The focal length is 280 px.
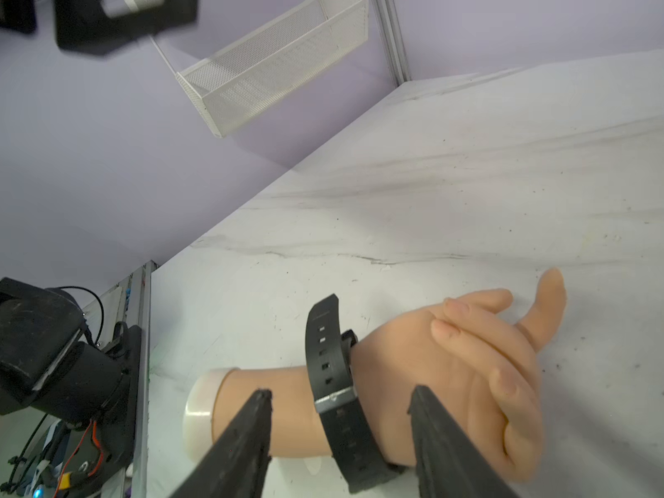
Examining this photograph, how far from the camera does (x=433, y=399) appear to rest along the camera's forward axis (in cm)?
8.4

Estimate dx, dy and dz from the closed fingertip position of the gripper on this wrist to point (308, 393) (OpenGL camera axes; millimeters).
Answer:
(-16, -27, -63)

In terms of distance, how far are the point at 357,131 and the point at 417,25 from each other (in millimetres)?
273

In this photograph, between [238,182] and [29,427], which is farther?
[238,182]

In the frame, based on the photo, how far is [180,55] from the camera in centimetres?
49.7

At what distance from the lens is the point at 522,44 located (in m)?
0.480

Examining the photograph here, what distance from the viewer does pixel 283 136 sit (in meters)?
0.640

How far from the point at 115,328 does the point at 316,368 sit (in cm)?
39.5

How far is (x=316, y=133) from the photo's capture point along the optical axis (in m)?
0.673

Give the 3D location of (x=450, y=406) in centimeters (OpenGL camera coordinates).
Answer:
(6.0, -7.4, -14.1)

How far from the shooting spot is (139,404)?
30.3 centimetres

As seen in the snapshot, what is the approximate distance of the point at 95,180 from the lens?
0.505 m

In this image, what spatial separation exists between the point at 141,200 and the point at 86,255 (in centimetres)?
13.7

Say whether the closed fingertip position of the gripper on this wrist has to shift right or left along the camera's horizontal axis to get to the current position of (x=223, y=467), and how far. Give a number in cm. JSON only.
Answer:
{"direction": "left", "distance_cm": 2.7}

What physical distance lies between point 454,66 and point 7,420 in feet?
3.116

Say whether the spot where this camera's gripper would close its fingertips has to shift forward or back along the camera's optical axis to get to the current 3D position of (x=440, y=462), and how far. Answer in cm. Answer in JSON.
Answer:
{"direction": "back", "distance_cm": 2.5}

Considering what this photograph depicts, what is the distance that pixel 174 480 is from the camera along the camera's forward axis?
0.228 m

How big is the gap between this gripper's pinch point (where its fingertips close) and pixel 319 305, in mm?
80

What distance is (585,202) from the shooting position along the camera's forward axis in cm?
23.7

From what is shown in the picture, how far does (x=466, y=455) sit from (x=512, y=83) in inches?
21.70

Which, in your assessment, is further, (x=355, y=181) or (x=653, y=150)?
(x=355, y=181)

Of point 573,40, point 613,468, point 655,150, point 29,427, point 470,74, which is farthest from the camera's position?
point 470,74

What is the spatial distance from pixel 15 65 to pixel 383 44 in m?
0.688

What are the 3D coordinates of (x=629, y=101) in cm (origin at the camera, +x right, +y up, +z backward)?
(33.0, 15.2, -29.7)

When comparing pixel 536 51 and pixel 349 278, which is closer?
pixel 349 278

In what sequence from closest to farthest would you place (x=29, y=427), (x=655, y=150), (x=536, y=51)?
(x=655, y=150) → (x=29, y=427) → (x=536, y=51)

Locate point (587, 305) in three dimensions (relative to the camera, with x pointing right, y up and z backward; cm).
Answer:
(17.2, -3.5, -18.4)
